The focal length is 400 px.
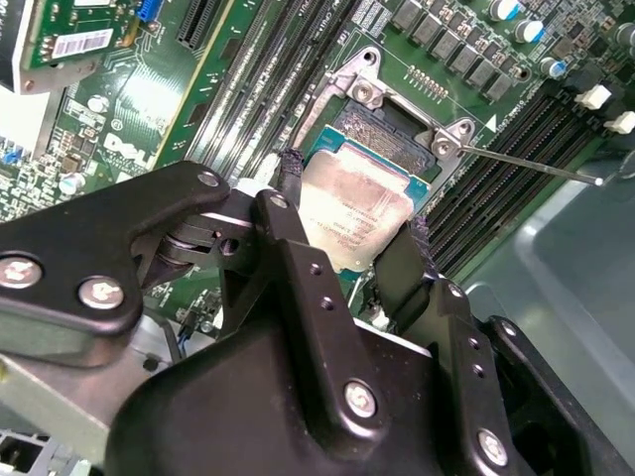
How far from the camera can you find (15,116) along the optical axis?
172 mm

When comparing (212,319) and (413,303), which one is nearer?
(413,303)

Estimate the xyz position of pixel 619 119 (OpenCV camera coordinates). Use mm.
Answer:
(130, -50, 166)

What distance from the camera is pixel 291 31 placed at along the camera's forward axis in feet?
0.530

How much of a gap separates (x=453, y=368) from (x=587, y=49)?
0.535 ft

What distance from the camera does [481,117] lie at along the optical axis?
0.182 m

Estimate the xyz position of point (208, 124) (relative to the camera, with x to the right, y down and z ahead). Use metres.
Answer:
(-0.049, -0.051, 0.179)

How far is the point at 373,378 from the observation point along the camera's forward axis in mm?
67

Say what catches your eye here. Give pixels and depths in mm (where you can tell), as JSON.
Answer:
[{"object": "cpu", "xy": [363, 197], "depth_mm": 142}, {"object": "thin wire locking lever", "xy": [526, 164]}]

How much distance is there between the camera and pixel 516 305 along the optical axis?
0.193 m

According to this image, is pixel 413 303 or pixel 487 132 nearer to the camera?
pixel 413 303

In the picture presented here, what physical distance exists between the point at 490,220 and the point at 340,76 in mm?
109

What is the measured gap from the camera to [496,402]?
0.079 metres

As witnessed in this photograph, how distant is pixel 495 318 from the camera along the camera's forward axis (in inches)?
4.64

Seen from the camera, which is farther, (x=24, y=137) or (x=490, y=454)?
(x=24, y=137)

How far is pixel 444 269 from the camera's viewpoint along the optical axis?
224mm

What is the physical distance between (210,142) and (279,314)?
127 millimetres

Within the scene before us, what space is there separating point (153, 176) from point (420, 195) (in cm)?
9.5
